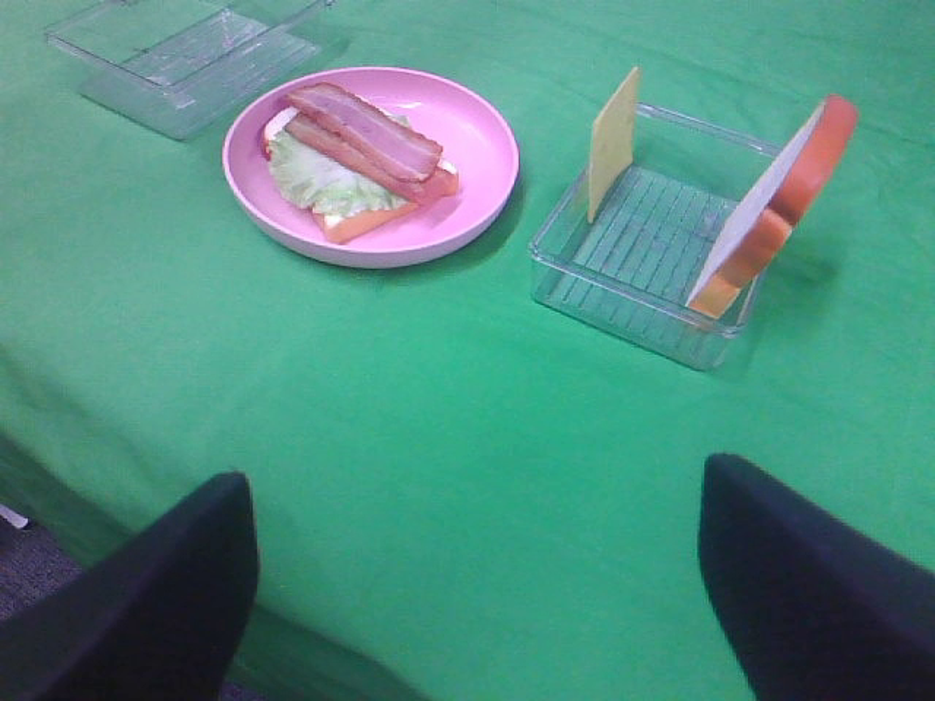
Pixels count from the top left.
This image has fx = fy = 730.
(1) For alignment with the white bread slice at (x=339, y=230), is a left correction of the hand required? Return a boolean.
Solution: True
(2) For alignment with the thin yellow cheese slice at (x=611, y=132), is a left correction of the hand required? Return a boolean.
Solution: False
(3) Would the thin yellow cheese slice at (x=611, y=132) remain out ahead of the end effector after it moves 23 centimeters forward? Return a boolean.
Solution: True
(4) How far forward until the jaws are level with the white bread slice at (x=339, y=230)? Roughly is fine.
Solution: 0.37 meters.
